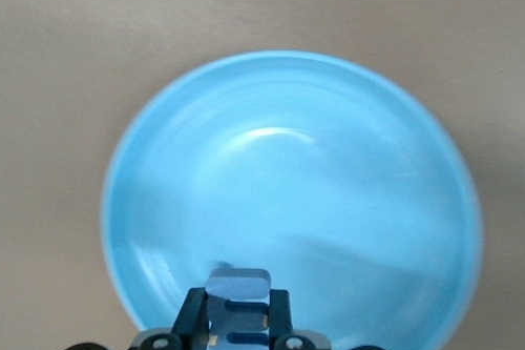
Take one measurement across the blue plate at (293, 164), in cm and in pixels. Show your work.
Actual size ≈ 19.6 cm
Edges: (108, 174), (479, 226)
Size in the image = √((479 − 108)² + (226 − 174)²) = 375 px
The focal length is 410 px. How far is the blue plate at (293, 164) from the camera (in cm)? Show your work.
Depth = focal length × actual size ÷ size in the image = 410 × 19.6 ÷ 375 = 21.4 cm
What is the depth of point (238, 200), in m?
0.237
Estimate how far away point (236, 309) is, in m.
0.153
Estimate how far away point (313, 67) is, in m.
0.203
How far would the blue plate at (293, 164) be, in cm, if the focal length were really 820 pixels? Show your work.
Depth = focal length × actual size ÷ size in the image = 820 × 19.6 ÷ 375 = 42.9 cm
